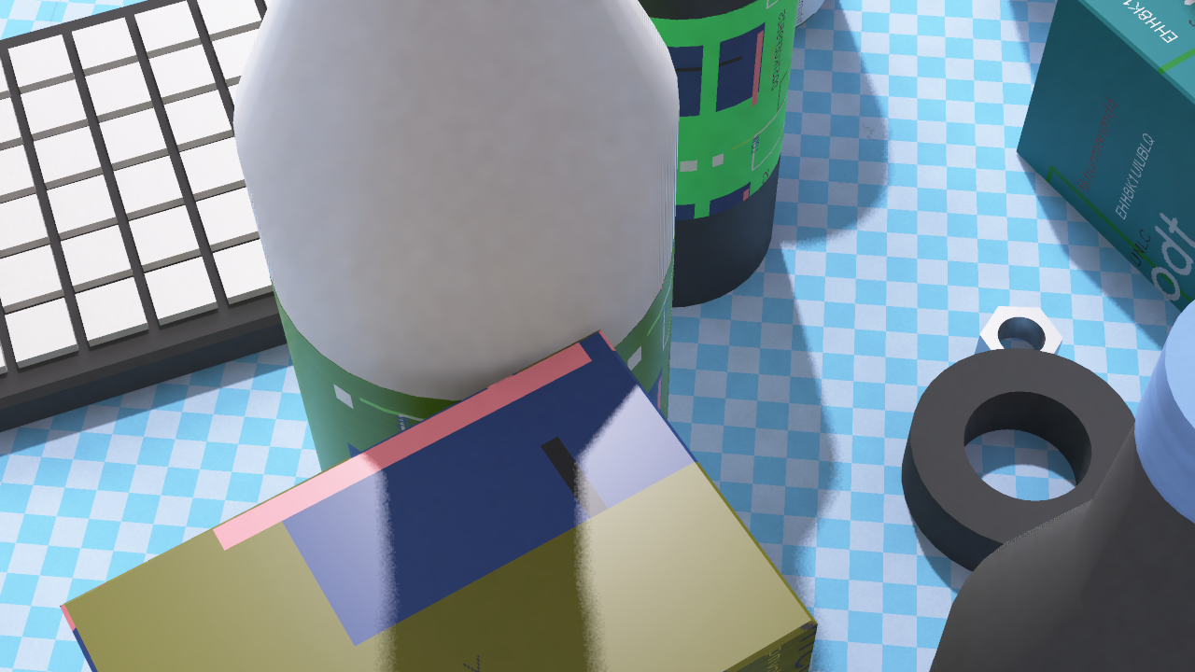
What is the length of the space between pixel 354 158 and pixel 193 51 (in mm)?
281

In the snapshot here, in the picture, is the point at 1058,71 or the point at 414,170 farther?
the point at 1058,71

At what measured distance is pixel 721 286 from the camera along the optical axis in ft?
1.706

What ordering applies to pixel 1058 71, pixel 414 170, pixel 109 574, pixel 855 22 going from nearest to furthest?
pixel 414 170
pixel 109 574
pixel 1058 71
pixel 855 22

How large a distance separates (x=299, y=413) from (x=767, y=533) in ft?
0.424

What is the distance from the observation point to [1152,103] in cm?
48.6

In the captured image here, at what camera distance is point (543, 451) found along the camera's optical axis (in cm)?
31.1

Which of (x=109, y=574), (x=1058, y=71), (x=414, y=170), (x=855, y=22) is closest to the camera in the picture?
(x=414, y=170)

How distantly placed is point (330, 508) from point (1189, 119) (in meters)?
0.270

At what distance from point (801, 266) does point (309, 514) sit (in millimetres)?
253

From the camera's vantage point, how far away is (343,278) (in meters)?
0.307

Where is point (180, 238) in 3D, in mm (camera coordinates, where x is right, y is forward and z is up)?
(-114, 517, 27)

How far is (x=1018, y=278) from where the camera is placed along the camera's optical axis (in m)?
0.527

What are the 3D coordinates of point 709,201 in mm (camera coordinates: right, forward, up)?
(29, 485, 35)

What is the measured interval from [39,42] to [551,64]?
31.7 centimetres

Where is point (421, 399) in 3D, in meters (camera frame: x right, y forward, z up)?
(-0.031, 0.331, -0.011)

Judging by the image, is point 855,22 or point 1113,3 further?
point 855,22

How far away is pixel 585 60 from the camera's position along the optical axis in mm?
291

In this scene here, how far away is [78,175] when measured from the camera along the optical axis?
1.741 feet

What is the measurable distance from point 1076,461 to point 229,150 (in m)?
0.248

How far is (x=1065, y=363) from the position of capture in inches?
19.23

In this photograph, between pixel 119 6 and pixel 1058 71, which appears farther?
pixel 119 6

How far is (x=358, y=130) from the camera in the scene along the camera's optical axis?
0.946 feet
